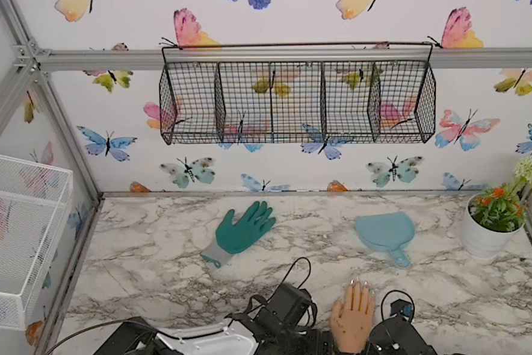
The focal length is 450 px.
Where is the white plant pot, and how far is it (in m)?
(494, 226), 1.028 m
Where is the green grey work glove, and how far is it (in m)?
(232, 237), 1.135 m
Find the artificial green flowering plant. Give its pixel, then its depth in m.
(490, 208), 0.973 m
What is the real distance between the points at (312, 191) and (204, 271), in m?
0.397
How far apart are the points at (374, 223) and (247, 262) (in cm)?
33.9
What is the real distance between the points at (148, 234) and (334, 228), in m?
0.475
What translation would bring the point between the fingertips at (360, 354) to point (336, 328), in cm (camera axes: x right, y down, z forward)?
-3.8, -3.6, 7.3
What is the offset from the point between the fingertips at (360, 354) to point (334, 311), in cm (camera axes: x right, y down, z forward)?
-3.8, -6.5, 11.0
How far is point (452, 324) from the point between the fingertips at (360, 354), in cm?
25.3
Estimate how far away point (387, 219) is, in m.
1.185
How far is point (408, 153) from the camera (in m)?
1.184
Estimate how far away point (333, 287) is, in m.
1.047
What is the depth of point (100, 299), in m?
1.027
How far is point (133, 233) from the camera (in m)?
1.153
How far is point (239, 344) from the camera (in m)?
0.628
